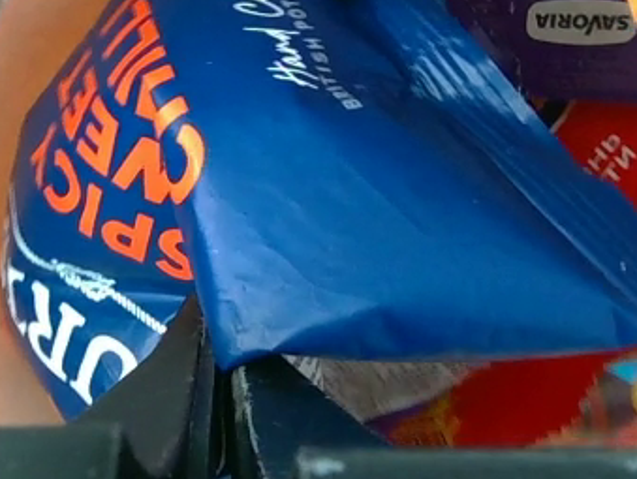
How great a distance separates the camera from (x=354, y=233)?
0.109 metres

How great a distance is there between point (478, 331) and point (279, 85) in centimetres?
4.8

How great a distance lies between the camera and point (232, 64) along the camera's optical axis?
0.119 metres

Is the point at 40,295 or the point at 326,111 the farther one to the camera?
the point at 40,295

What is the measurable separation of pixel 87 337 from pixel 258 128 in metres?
0.061

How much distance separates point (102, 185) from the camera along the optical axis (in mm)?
133

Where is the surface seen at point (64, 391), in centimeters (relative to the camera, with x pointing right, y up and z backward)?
(-5.4, -3.2, -15.3)

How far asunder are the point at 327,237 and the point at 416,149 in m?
0.020

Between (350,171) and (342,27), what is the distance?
0.032 metres

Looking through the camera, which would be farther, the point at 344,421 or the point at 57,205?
the point at 57,205

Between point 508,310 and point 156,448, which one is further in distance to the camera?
point 508,310

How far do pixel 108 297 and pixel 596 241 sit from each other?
87 millimetres

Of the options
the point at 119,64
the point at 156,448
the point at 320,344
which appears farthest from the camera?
the point at 119,64

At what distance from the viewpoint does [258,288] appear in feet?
0.343

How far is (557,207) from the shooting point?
0.388 ft

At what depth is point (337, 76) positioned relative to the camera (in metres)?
0.120

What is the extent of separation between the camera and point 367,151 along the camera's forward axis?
113 millimetres

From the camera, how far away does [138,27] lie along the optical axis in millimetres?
132

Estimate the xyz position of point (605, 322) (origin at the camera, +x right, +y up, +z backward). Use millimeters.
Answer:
(39, -11, -107)

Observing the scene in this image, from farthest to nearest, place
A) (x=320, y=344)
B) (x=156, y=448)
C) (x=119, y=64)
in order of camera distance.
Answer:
1. (x=119, y=64)
2. (x=320, y=344)
3. (x=156, y=448)

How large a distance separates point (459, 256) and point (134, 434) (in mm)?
53

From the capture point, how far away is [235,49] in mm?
121

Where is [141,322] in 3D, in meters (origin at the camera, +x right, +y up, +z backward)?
(-0.033, -0.016, -0.138)
